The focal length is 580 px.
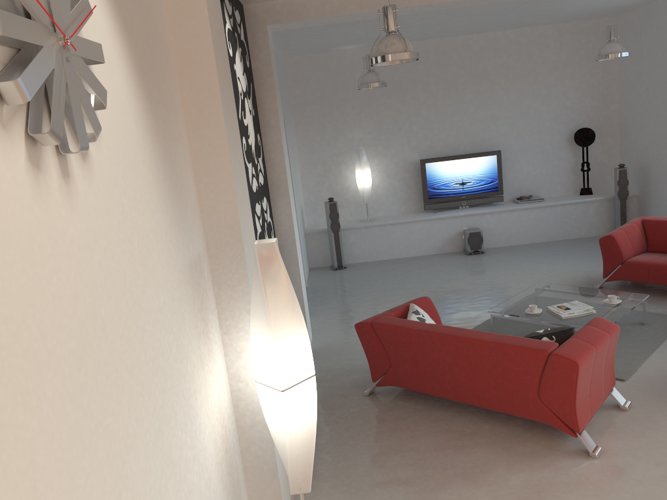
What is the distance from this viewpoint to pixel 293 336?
9.39ft

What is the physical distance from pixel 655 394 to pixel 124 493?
412 cm

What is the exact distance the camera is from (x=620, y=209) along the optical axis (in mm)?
9211

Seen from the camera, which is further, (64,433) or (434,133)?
(434,133)

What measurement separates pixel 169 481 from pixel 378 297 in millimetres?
5698

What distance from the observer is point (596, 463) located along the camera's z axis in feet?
12.1

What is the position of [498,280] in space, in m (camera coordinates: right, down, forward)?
(2.24, 0.41, 7.83)

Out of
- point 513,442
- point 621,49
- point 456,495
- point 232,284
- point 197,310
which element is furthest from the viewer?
point 621,49

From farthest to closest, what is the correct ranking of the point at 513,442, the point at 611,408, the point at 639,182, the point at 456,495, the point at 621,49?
1. the point at 639,182
2. the point at 621,49
3. the point at 611,408
4. the point at 513,442
5. the point at 456,495

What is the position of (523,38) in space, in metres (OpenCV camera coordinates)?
(3.14, -3.51, 9.55)

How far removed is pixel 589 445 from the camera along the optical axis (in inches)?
149

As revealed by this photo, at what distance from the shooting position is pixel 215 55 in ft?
9.56

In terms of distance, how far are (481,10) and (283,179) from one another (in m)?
3.69

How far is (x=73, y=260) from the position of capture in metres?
1.61

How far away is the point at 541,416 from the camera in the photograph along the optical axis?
3919 millimetres

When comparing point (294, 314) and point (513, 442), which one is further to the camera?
point (513, 442)

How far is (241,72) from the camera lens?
4.94m

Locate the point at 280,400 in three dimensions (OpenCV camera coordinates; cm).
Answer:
(-26, 74, 286)

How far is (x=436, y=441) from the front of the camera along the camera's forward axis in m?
4.16

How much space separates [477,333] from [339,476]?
138cm

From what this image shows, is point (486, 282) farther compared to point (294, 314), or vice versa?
point (486, 282)

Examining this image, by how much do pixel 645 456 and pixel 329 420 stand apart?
2.23 metres

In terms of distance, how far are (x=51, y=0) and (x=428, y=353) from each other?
3.49m
